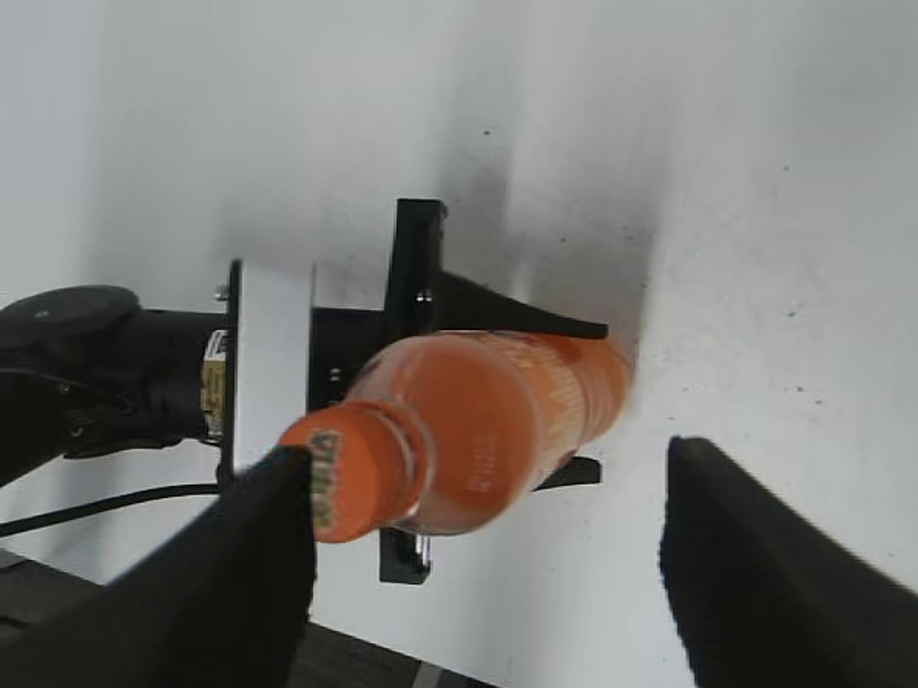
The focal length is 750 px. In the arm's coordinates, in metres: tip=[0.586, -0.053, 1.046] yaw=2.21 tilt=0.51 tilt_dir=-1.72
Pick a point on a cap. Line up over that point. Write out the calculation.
Cap: pixel (338, 471)
Where the gripper would land: (678, 355)
Error right in the image ≈ -0.046 m
Error up in the image ≈ -0.005 m
Image right, in the arm's axes = (cos(yaw), sin(yaw)) = (cos(2.21), sin(2.21)) = (-0.597, 0.803)
Image up, in the arm's axes = (-sin(yaw), cos(yaw)) = (-0.803, -0.597)
Move = error right × image right + error up × image up = -0.046 × (-0.597, 0.803) + (-0.005) × (-0.803, -0.597) = (0.031, -0.034) m
Target = tip + move = (0.586, -0.053) + (0.031, -0.034) = (0.617, -0.087) m
Distance to move = √(0.031² + (-0.034)²) = 0.046 m
Lined up before moving (within 0.02 m)? 0.046 ≥ 0.02, so no
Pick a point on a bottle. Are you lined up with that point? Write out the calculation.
Bottle: pixel (494, 424)
Where the gripper would land: (678, 355)
Error right in the image ≈ -0.028 m
Error up in the image ≈ -0.003 m
Image right, in the arm's axes = (cos(yaw), sin(yaw)) = (cos(2.21), sin(2.21)) = (-0.597, 0.803)
Image up, in the arm's axes = (-sin(yaw), cos(yaw)) = (-0.803, -0.597)
Move = error right × image right + error up × image up = -0.028 × (-0.597, 0.803) + (-0.003) × (-0.803, -0.597) = (0.019, -0.021) m
Target = tip + move = (0.586, -0.053) + (0.019, -0.021) = (0.605, -0.074) m
Distance to move = √(0.019² + (-0.021)²) = 0.028 m
Lined up (within 0.02 m)? 0.028 ≥ 0.02, so no
